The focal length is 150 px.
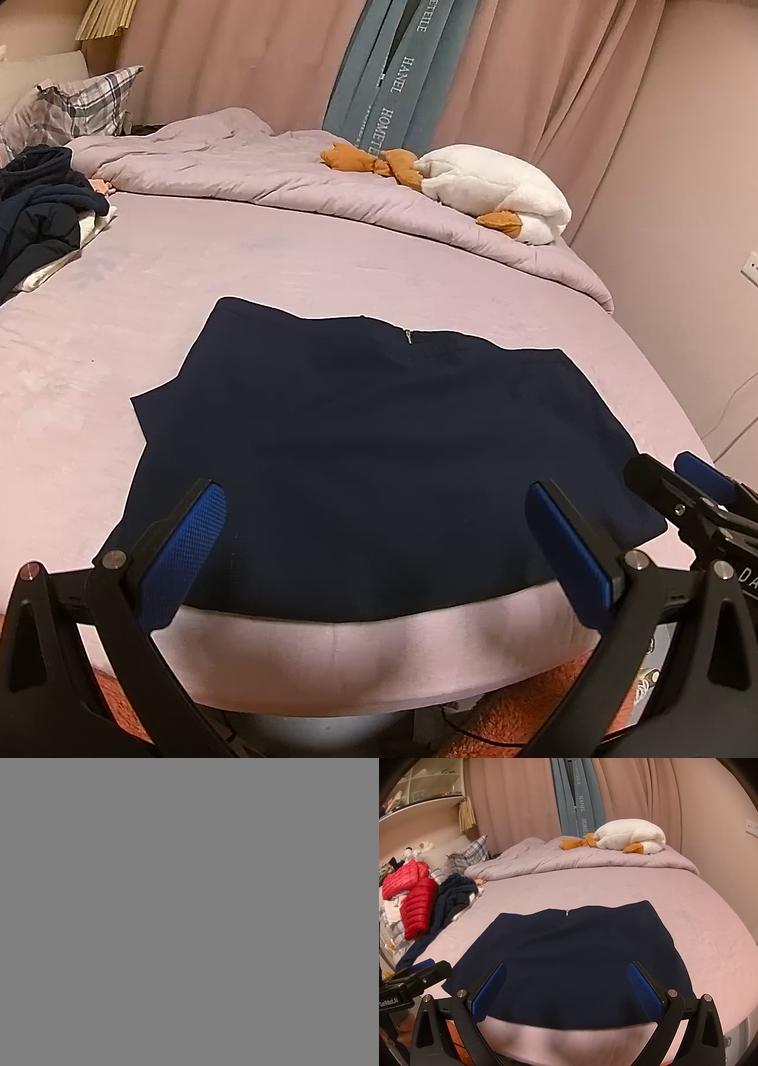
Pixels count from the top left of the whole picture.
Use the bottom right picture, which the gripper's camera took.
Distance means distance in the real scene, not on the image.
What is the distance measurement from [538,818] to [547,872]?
35.15 inches

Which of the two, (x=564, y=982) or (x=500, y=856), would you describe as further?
(x=500, y=856)

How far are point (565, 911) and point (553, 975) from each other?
0.719 ft

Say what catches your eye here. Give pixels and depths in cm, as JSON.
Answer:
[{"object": "navy skirt", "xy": [568, 959], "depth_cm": 30.8}]

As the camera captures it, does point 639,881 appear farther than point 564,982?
Yes

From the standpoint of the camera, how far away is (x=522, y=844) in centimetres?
129.7

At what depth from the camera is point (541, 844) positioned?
1350 millimetres

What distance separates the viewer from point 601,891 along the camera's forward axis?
54.7cm

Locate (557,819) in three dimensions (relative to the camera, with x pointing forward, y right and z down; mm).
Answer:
(1213, -106, -1022)

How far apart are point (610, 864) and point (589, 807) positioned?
0.864 meters

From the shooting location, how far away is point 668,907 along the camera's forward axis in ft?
1.328

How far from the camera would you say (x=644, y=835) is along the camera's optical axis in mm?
674

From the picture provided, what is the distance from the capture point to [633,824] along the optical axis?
68.8 centimetres

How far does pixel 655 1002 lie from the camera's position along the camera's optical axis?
64mm

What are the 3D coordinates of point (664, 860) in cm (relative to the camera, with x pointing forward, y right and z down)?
(66.7, 55.9, -36.0)

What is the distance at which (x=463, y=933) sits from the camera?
1.541 ft

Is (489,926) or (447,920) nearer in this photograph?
(489,926)

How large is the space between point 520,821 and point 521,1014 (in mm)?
1673
